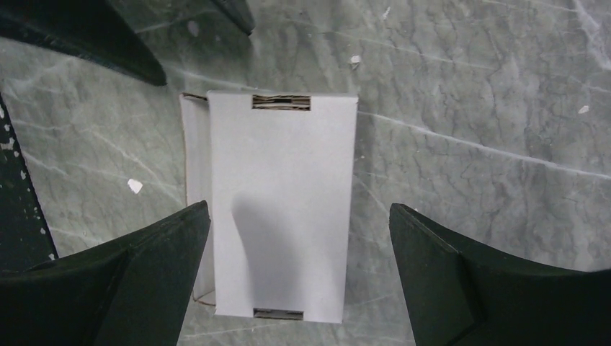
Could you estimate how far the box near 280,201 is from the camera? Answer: Roughly 17.0 cm
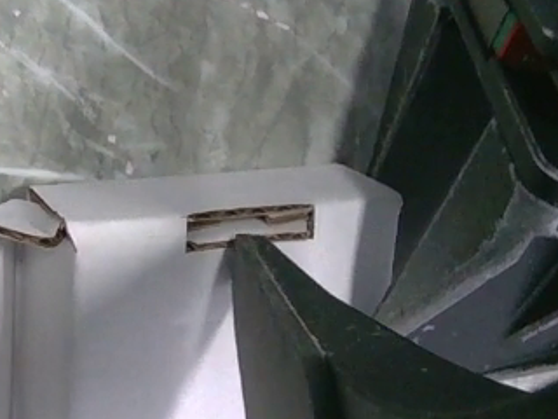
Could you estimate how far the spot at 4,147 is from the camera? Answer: Roughly 14.7 cm
